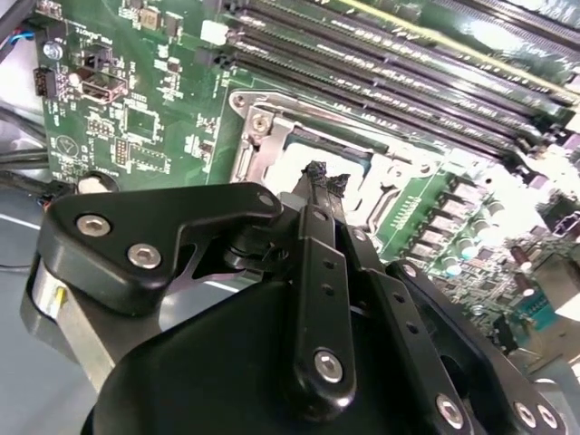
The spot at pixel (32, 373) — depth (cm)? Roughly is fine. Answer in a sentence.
The spot at pixel (32, 373) lies at roughly 16 centimetres from the camera.
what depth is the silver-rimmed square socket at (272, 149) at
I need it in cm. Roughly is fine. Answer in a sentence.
Along the camera's viewing axis, the silver-rimmed square socket at (272, 149) is 17 centimetres out.
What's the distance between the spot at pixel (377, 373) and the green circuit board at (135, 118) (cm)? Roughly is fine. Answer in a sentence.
The distance of the spot at pixel (377, 373) from the green circuit board at (135, 118) is about 16 centimetres.
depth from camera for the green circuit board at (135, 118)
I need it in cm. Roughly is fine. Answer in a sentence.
The range from the camera to the green circuit board at (135, 118) is 18 centimetres.
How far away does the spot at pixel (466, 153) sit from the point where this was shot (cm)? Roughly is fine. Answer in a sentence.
The image puts the spot at pixel (466, 153) at a depth of 17 centimetres.
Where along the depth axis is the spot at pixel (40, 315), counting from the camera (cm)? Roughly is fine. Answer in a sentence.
The camera is separated from the spot at pixel (40, 315) by 8 centimetres.
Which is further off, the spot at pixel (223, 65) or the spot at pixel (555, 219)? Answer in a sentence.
Given the spot at pixel (223, 65) and the spot at pixel (555, 219), the farther one from the lens is the spot at pixel (555, 219).
